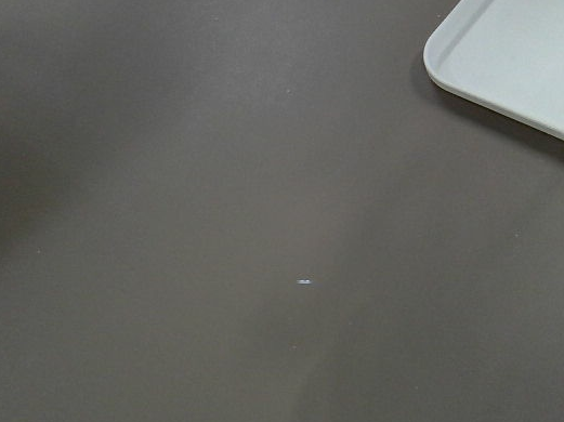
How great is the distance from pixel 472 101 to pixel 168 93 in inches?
9.19

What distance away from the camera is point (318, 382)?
0.274 metres

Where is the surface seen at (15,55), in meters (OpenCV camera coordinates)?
(-0.249, -0.145, 0.483)

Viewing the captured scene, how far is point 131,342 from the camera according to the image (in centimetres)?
31.4

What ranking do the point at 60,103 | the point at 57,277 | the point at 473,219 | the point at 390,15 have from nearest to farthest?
the point at 473,219, the point at 57,277, the point at 390,15, the point at 60,103

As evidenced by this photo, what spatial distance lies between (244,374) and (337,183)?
0.134 meters

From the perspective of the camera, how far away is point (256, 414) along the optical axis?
274 mm

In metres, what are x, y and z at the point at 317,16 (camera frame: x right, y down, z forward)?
(0.029, -0.158, 0.410)

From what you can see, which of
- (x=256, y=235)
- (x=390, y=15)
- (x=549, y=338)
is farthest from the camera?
(x=390, y=15)

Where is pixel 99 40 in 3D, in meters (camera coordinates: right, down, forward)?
(-0.165, -0.154, 0.463)

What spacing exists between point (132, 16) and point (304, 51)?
0.179 m

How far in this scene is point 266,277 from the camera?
31.1 centimetres

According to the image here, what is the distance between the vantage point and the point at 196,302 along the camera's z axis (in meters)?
0.316

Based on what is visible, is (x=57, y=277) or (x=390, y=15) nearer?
(x=57, y=277)

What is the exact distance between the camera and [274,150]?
356 millimetres

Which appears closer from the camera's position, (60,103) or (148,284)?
(148,284)

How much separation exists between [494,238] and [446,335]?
0.065m

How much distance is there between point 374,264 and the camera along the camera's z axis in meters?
0.298

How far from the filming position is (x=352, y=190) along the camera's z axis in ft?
1.068

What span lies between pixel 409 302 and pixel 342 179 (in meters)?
0.095

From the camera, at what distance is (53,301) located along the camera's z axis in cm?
34.2

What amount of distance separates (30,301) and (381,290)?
236mm

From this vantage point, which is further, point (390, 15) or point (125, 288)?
point (390, 15)
